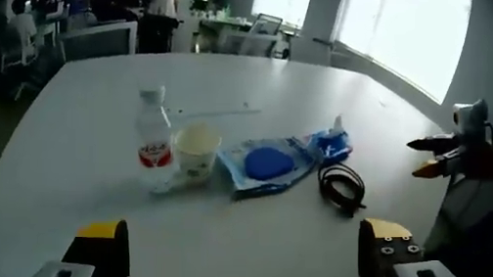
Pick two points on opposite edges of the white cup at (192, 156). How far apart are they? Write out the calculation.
True size ≈ 10.6 cm
Edge pixels: (184, 181), (203, 123)
Apparent size = √((203 − 184)² + (181 − 123)²) = 61 px
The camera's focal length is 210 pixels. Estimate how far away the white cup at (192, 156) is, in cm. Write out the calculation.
Distance = focal length × true size / apparent size = 210 × 10.6 / 61 = 36.5 cm
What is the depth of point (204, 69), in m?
0.801
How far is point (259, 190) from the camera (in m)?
0.361
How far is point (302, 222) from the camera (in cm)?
31.7
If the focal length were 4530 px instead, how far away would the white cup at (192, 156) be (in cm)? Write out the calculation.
Distance = focal length × true size / apparent size = 4530 × 10.6 / 61 = 787.2 cm
